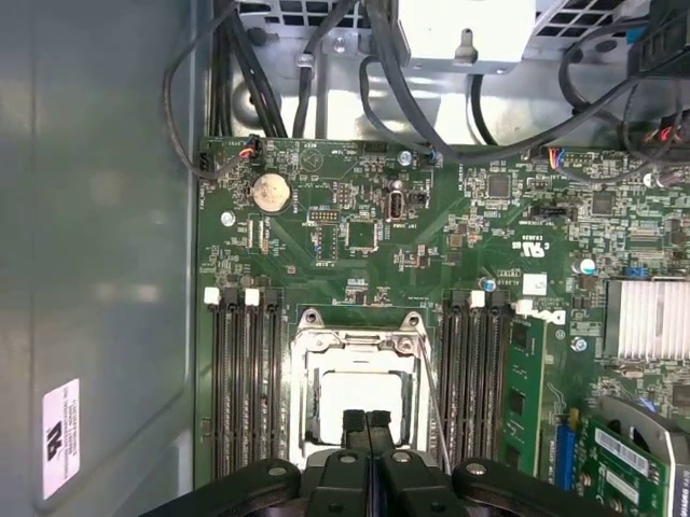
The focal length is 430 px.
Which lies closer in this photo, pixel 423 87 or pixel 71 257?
pixel 71 257

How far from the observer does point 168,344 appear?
0.202 meters

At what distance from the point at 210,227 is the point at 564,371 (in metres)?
0.210

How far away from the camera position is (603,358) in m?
0.236

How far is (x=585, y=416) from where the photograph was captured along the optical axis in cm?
21.9

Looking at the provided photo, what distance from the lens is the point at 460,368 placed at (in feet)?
0.762

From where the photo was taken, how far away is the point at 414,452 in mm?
117

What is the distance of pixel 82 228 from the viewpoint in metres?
0.131

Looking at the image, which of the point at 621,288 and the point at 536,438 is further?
the point at 621,288

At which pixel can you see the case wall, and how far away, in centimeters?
[96, 269], 14.0 centimeters

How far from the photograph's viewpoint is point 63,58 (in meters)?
0.120

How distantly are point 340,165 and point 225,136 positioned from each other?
0.209ft

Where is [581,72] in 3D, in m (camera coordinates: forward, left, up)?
(0.244, -0.138, 0.110)

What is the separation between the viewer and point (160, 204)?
0.622 ft

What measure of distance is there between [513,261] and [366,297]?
0.083m

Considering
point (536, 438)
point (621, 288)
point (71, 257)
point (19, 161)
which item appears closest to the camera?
point (19, 161)

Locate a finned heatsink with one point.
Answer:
[647, 317]

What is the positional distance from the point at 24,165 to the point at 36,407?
64 millimetres

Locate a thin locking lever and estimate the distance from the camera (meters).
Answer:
[436, 400], 0.230 meters

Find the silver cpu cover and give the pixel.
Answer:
(356,343)

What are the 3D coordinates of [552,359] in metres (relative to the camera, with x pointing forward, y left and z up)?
(0.236, -0.117, -0.053)
